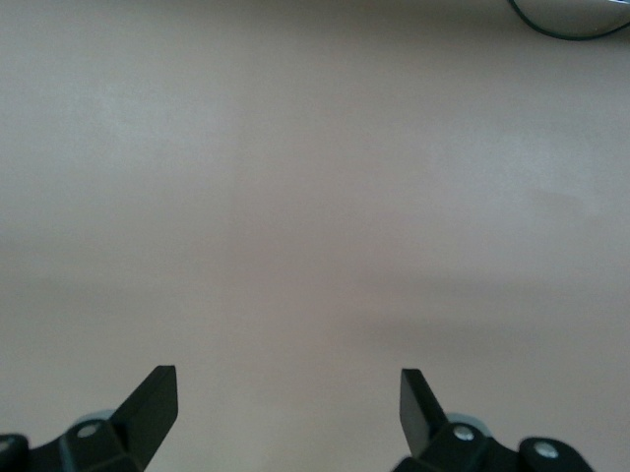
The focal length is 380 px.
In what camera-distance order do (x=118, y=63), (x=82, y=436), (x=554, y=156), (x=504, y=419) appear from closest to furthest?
(x=82, y=436), (x=118, y=63), (x=554, y=156), (x=504, y=419)

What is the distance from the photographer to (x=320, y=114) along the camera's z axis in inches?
22.31

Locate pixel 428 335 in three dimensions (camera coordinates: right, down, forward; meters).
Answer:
(0.181, 0.161, 0.621)

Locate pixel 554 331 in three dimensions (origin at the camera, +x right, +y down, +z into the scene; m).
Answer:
(0.394, 0.157, 0.628)

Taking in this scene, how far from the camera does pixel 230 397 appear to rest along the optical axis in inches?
24.53

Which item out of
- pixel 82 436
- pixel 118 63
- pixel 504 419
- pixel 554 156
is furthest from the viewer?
pixel 504 419

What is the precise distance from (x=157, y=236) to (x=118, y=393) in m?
0.27

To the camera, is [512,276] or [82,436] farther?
[512,276]

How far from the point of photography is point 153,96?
0.55 metres

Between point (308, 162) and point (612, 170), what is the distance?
47.9cm

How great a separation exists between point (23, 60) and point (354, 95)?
48.0 cm

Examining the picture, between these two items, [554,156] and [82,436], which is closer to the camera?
[82,436]

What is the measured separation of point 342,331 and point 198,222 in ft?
0.93

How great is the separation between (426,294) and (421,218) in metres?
0.12

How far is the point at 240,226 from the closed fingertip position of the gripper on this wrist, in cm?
44.0

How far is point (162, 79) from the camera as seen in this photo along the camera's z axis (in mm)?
551

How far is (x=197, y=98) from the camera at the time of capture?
0.56m

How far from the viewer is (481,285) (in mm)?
612

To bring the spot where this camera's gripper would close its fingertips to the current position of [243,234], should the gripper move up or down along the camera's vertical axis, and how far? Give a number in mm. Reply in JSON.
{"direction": "up", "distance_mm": 64}

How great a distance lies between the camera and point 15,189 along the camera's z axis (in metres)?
0.56

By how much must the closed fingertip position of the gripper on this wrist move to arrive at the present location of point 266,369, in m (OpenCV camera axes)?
(-0.073, 0.155, 0.455)

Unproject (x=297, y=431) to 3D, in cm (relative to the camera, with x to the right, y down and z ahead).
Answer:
(-3.3, 32.6, 63.6)

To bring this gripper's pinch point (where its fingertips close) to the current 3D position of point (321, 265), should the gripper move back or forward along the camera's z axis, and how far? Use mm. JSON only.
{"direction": "forward", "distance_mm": 434}

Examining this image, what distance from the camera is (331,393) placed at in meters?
0.63

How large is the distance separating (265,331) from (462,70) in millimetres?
503

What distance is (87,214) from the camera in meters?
0.57

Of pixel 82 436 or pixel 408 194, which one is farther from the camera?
pixel 408 194
